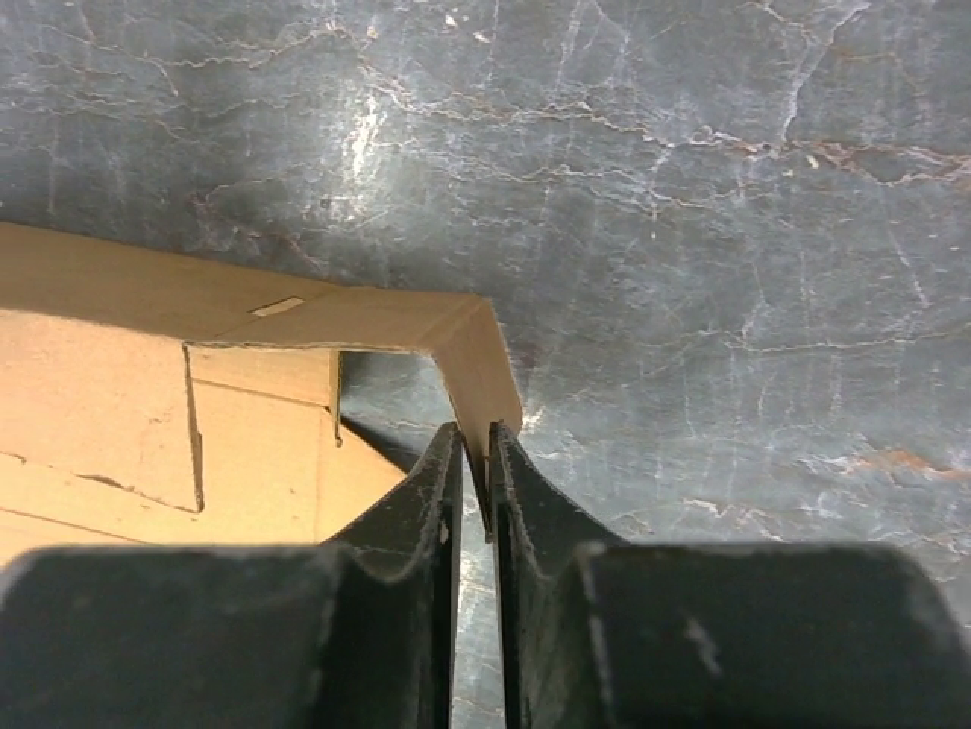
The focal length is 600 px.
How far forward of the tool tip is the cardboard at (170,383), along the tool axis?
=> 0.007 m
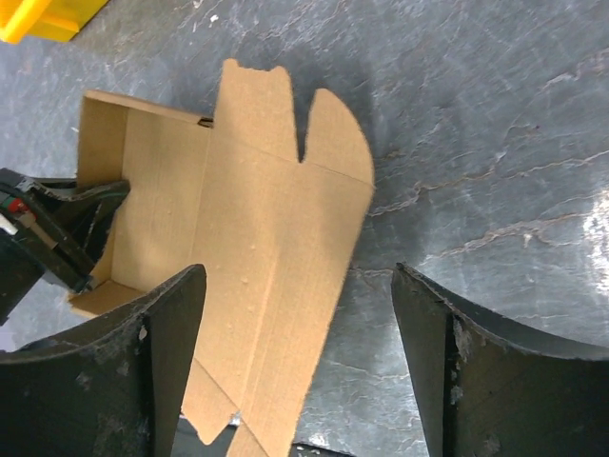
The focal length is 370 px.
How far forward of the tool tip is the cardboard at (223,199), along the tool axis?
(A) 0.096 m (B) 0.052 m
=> (A) 0.096 m
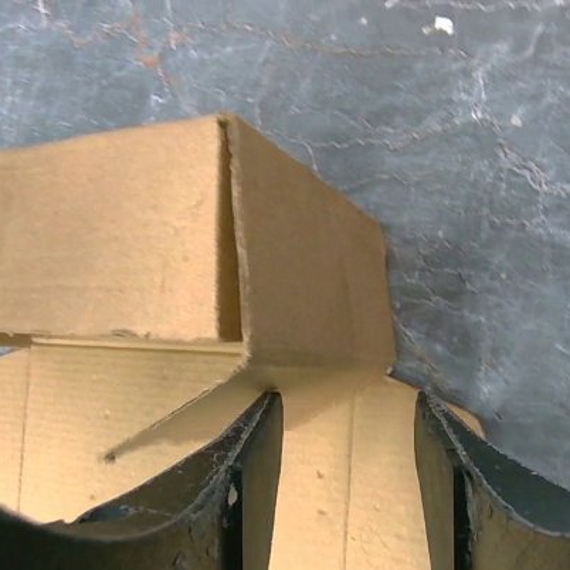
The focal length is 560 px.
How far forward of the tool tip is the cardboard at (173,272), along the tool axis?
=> 0.009 m
